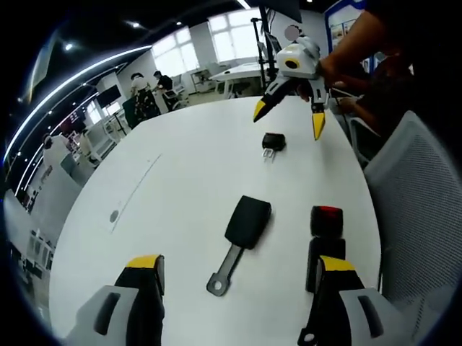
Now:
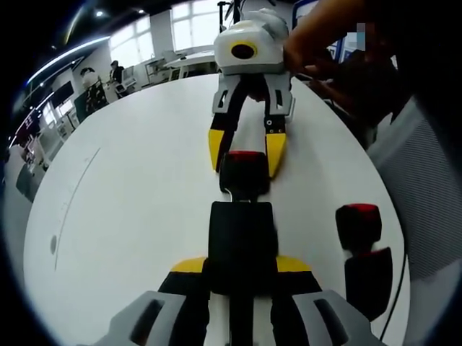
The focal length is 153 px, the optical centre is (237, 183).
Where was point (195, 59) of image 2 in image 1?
[239, 73]
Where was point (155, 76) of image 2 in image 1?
[201, 85]
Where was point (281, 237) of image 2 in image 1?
[274, 220]
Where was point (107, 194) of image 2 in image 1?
[172, 187]
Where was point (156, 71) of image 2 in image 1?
[202, 81]
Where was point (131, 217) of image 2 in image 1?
[190, 201]
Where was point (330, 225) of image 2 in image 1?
[309, 219]
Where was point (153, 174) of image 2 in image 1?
[206, 177]
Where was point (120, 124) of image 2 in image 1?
[179, 137]
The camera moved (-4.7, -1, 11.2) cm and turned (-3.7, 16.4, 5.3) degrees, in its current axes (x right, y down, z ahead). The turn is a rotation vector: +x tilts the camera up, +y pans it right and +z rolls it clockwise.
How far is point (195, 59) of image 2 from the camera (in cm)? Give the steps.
In image 1: (239, 73)
Lens distortion: too large to triangulate
Estimated depth: about 131.7 cm
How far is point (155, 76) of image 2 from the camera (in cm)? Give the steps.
In image 1: (201, 85)
Lens distortion: too large to triangulate
Estimated depth: about 293.7 cm
